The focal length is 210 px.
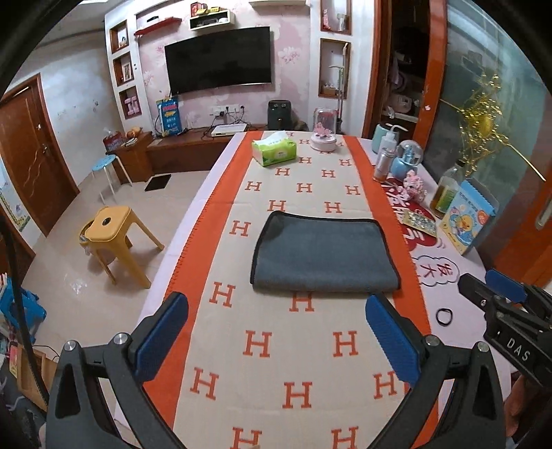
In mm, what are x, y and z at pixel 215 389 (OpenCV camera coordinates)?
(-95, 249, 265)

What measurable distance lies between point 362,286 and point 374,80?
1596 mm

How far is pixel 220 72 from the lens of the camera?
1.614 m

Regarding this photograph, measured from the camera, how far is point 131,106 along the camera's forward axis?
1.784m

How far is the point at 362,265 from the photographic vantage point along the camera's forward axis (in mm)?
403

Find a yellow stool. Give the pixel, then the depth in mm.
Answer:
(114, 238), 921 mm

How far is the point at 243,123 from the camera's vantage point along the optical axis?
6.577 ft

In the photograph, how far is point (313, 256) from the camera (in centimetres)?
42.8

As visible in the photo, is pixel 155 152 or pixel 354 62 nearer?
pixel 354 62

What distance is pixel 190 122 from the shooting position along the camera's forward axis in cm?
207.8

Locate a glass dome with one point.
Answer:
(324, 130)

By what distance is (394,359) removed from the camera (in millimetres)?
71

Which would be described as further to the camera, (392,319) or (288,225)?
(288,225)

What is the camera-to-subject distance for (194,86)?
67.68 inches

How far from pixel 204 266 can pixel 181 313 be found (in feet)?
1.135

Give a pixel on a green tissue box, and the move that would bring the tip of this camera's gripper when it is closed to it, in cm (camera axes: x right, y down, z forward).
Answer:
[274,150], offset (0.0, -31.4, 54.6)

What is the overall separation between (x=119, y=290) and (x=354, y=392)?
5.078ft

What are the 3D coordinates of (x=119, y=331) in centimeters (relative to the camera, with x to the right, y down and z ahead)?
(-99.5, 62.7, 98.3)

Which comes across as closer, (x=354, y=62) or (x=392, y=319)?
(x=392, y=319)

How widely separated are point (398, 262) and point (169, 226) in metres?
1.627
